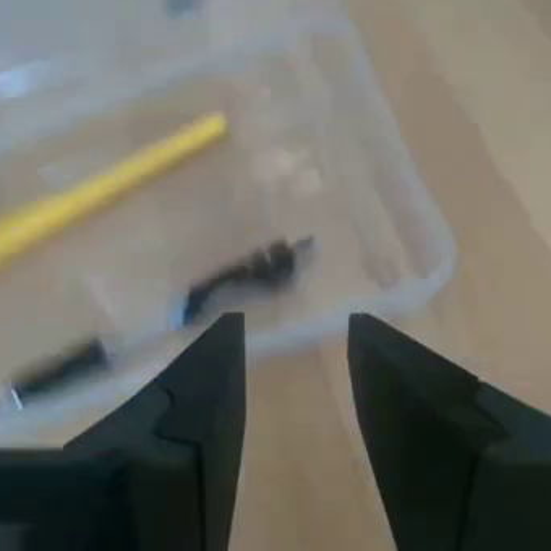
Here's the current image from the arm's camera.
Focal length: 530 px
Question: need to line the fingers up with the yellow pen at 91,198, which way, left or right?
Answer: For the yellow pen at 91,198, it's left.

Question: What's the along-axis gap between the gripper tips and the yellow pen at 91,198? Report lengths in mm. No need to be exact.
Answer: Around 143 millimeters forward.

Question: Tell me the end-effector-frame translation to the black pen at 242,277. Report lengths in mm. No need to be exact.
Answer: It's 12 millimeters left, 28 millimeters down and 106 millimeters forward.

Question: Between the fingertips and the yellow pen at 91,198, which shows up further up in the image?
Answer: In the image, the yellow pen at 91,198 appears further up.

